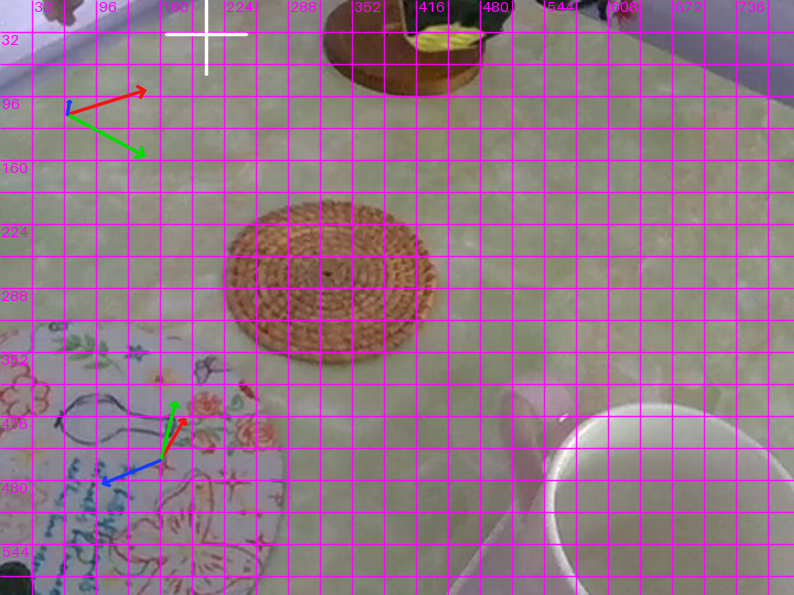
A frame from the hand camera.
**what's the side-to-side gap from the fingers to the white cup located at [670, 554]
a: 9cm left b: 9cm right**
b

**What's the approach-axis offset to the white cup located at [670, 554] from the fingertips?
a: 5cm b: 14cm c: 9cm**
b

